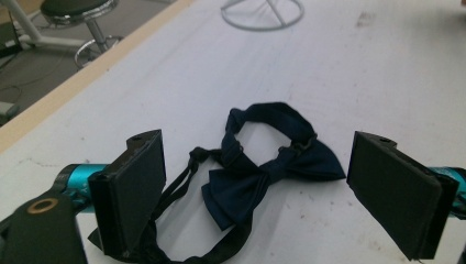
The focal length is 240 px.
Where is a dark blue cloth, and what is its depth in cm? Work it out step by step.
Location: (306, 161)
Edges: (210, 178), (314, 132)
Span in pixels = √((314 − 210)² + (178 − 132)²) = 114 px
True span ≈ 9.7 cm
Depth = focal length × true span / span in pixels = 240 × 9.7 / 114 = 20.4 cm
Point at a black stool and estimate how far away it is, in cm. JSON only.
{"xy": [64, 12], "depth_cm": 98.2}
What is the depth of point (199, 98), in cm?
27.9
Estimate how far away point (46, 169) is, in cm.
23.0
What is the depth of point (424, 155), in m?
0.214
